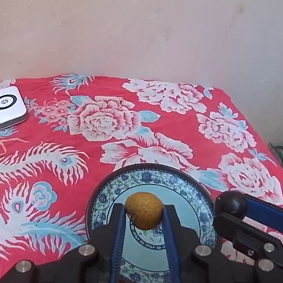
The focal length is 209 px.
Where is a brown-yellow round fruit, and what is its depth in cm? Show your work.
Location: (144, 210)
Endpoints: (134, 192), (156, 226)
Span in the image = √((156 - 134)² + (226 - 192)²) = 40 px
Actual span ≈ 2.4 cm
Depth = focal length · actual span / span in the image = 209 · 2.4 / 40 = 12.5 cm
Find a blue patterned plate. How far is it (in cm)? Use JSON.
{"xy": [102, 196], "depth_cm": 21.7}
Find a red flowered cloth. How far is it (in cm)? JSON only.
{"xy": [14, 169], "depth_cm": 22.0}
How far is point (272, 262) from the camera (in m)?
0.064
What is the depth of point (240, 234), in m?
0.120
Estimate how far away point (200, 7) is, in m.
0.317
